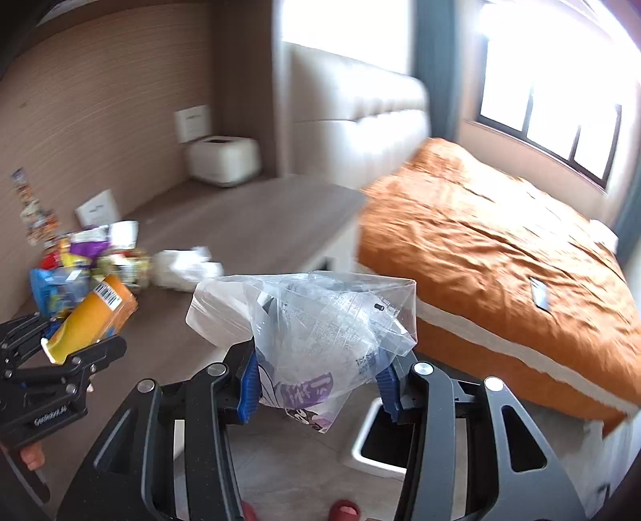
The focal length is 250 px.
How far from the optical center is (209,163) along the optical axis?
0.46 meters

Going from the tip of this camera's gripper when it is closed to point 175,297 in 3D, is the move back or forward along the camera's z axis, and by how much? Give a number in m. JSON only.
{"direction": "forward", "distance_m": 0.142}

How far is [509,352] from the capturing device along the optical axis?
608 mm

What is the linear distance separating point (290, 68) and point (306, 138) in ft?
0.75

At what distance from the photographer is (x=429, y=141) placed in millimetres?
1573

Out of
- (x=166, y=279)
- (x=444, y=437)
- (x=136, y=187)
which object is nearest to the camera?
(x=444, y=437)

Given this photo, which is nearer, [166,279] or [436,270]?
[166,279]

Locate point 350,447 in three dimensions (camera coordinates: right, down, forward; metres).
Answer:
(0.082, 0.493, 0.524)

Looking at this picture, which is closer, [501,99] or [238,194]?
[238,194]

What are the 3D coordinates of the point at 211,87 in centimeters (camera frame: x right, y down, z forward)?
(-27.4, -44.4, 45.9)

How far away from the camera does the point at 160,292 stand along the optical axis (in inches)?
10.86

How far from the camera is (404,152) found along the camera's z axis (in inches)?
49.08

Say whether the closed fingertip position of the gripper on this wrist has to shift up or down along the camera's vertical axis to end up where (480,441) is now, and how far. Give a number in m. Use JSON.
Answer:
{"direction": "down", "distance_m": 0.017}

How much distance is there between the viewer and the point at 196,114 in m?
0.47

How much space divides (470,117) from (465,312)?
2040 mm

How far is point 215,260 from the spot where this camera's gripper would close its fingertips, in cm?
24.8

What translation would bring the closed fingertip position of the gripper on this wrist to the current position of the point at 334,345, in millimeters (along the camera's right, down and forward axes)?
(4, -5, -39)

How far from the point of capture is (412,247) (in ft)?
2.50

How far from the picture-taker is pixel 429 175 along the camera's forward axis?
1.24 m

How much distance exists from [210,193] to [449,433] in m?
0.55

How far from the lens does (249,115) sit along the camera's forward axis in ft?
1.51

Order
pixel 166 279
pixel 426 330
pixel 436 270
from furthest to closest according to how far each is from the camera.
pixel 426 330, pixel 436 270, pixel 166 279

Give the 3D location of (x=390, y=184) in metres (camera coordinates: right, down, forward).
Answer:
(0.323, -0.363, 1.050)

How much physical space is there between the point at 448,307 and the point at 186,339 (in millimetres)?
710

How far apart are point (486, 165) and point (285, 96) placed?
1.85 meters

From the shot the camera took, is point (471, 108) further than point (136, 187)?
Yes

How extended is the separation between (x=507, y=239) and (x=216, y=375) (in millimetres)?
1150
